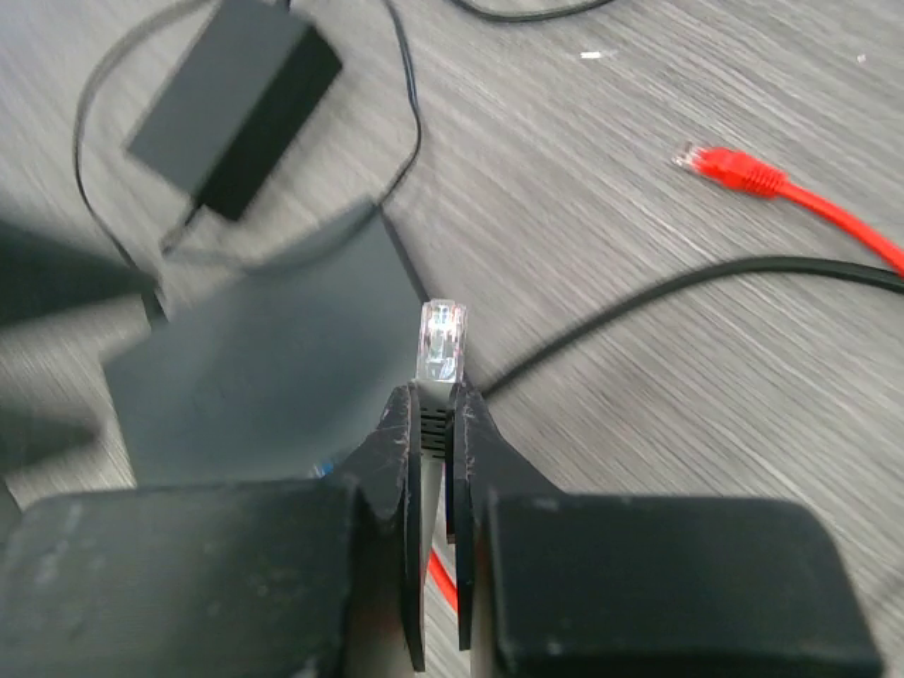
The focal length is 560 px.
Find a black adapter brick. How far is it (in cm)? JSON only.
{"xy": [252, 78], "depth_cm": 26.4}
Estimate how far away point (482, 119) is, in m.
0.27
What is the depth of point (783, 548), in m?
0.03
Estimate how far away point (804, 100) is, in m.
0.23
